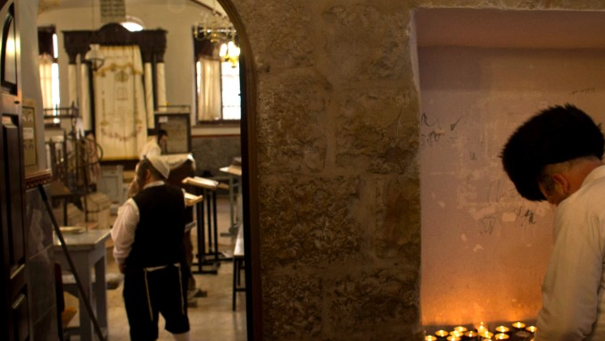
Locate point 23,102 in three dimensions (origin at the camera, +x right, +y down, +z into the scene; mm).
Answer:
(-1425, -348, 3299)

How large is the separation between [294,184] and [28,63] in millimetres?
2192

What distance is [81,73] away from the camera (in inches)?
591

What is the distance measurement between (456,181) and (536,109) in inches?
18.7

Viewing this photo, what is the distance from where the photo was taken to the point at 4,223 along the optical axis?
2.50 meters

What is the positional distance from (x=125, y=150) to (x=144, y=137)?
0.53m

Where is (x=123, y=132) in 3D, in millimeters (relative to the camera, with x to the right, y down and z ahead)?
(-4202, -889, 15001)

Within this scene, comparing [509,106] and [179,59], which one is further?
[179,59]

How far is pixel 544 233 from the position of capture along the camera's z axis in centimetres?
271

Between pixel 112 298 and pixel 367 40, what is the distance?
17.0 ft

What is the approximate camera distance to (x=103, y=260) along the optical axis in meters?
4.70

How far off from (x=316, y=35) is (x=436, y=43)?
31.1 inches

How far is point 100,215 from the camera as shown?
426 inches

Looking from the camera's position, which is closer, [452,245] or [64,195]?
[452,245]

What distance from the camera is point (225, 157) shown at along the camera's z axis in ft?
47.9

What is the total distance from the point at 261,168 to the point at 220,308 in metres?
4.24

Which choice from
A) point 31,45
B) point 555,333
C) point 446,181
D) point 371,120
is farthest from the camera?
point 31,45

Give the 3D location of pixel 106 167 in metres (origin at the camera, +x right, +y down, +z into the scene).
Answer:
(-4.37, -0.06, 14.25)

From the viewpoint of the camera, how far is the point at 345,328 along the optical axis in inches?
79.2

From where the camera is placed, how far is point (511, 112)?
2652mm

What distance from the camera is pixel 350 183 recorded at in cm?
198

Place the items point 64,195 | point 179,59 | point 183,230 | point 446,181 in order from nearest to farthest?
point 446,181 < point 183,230 < point 64,195 < point 179,59
